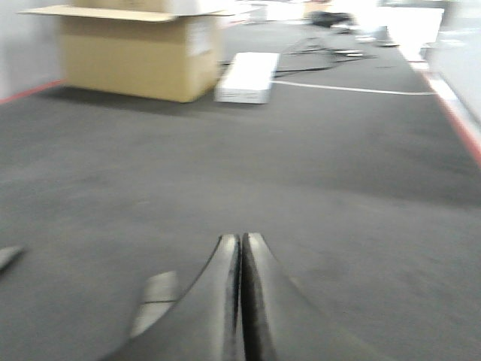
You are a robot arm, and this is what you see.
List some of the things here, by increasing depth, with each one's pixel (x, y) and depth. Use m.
- cardboard box: [142, 54], 1.096 m
- white box: [248, 78], 1.218 m
- black cable: [337, 56], 1.847 m

